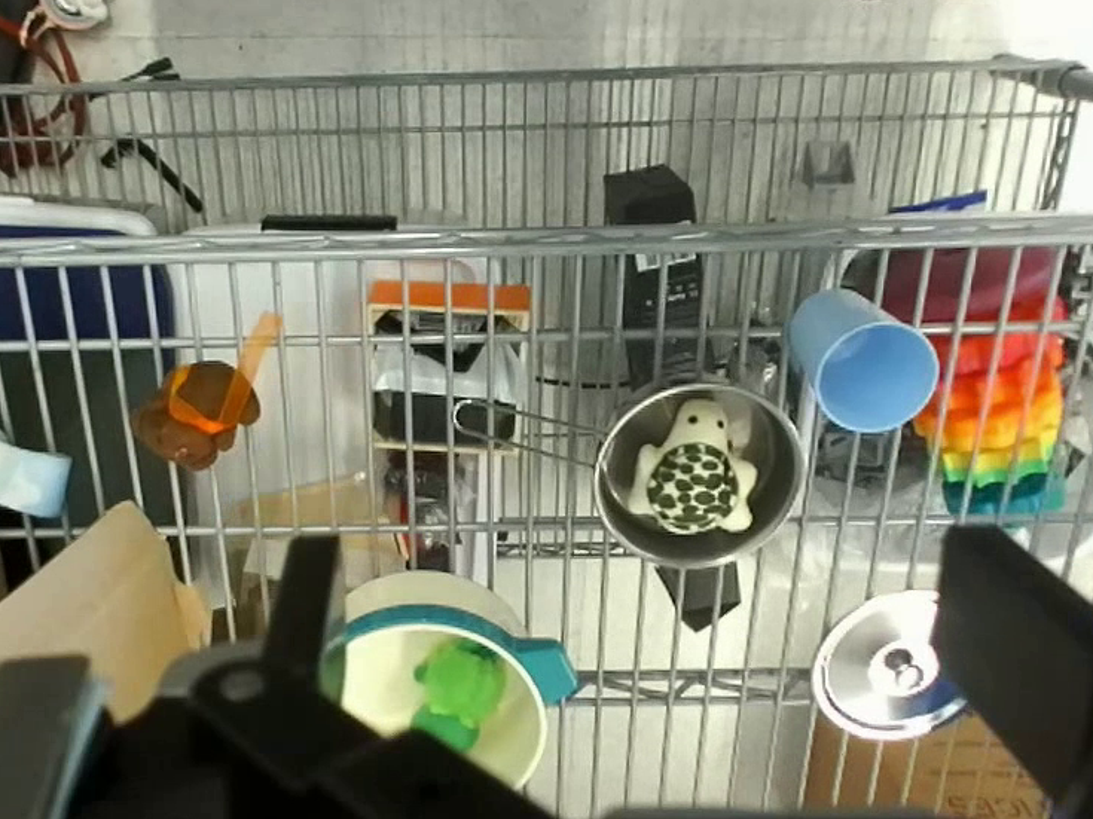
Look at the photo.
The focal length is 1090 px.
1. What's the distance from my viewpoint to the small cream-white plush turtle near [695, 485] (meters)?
0.547
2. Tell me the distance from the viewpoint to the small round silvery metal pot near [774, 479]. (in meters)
0.554
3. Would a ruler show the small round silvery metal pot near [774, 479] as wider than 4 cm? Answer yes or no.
yes
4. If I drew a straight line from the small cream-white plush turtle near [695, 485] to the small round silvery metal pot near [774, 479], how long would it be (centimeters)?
4.2
